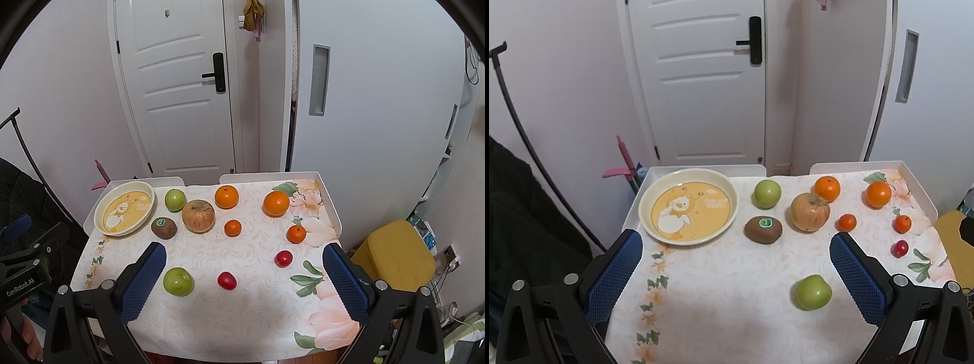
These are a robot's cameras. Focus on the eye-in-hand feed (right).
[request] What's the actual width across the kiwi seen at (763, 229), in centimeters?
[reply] 6.5 centimeters
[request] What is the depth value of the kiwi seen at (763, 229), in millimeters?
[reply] 359 millimeters
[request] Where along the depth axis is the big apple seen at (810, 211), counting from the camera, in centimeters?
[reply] 35.3 centimeters
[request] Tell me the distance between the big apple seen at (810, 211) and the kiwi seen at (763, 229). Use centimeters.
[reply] 8.4 centimeters
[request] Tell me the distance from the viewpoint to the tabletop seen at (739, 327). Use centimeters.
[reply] 25.7 centimeters
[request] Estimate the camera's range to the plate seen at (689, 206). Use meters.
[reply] 0.443 meters
